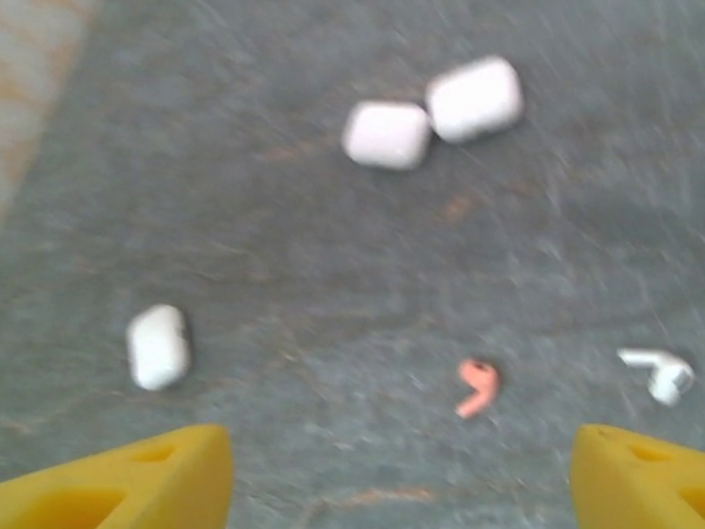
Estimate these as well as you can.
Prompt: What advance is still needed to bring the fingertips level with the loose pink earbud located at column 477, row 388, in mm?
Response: 172

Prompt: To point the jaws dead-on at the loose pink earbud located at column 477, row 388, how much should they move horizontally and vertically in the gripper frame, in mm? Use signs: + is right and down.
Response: (42, 137)

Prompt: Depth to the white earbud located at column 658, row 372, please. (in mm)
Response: 268

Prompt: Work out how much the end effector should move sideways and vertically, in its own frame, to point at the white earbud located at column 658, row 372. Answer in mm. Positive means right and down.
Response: (123, 103)

